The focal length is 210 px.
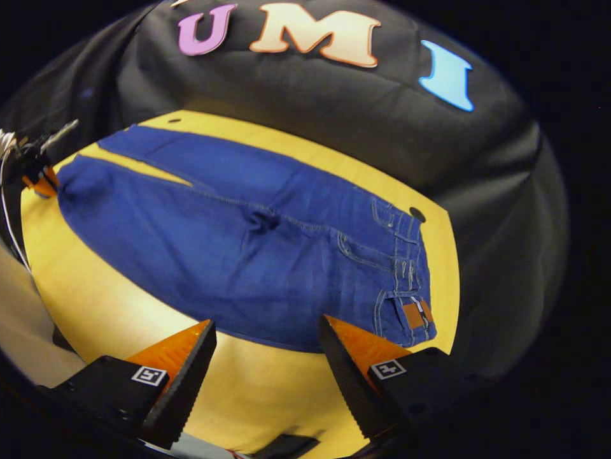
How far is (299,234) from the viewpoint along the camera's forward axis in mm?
297

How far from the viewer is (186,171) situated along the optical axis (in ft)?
1.094

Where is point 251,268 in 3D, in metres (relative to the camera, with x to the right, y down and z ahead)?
(-0.068, 0.056, 0.248)

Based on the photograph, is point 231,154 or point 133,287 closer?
point 133,287

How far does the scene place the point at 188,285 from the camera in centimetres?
20.7

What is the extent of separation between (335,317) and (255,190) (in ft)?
0.852

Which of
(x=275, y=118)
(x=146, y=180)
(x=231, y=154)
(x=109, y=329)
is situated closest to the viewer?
(x=109, y=329)

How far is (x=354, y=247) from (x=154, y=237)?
29.9 centimetres

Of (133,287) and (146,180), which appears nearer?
(133,287)

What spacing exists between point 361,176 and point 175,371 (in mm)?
522

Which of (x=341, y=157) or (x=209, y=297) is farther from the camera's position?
(x=341, y=157)

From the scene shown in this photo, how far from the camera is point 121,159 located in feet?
1.032

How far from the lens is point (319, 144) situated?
56.5 centimetres

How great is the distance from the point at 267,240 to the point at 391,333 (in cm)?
22.8

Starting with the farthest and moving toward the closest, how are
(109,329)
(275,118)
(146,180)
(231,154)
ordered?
(275,118) > (231,154) > (146,180) > (109,329)

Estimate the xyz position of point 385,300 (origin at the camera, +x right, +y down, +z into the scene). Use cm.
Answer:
(11.7, 11.0, 25.5)

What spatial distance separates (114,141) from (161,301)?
0.606 m

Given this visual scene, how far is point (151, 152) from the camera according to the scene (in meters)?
0.354

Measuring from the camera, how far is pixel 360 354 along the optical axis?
0.289 feet

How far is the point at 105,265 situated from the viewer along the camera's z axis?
0.581 ft

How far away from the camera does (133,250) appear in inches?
8.17

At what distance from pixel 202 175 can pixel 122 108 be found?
824 mm

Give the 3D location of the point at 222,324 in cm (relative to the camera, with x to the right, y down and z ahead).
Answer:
(-8.9, 12.2, 19.2)
